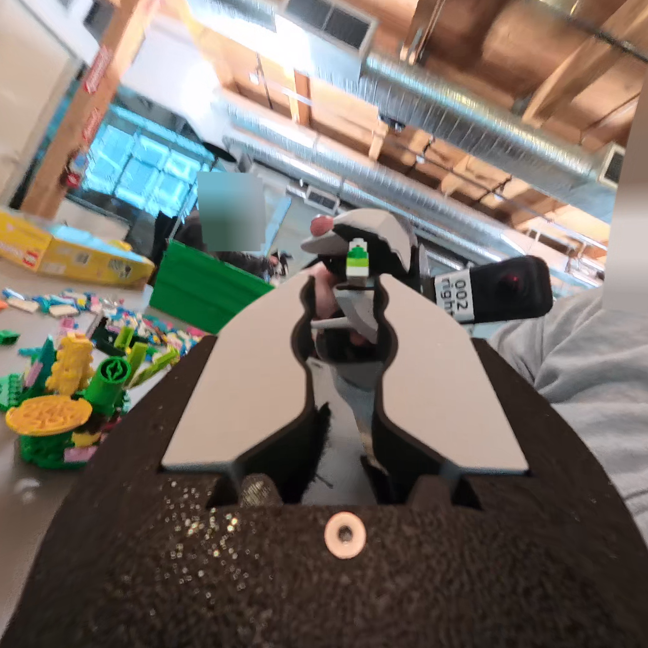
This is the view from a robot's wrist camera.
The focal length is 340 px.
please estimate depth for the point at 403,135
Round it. 428 cm
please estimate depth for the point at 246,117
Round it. 463 cm
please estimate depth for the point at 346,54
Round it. 232 cm
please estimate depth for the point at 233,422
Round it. 7 cm
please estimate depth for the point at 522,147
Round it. 254 cm
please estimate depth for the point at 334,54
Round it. 238 cm
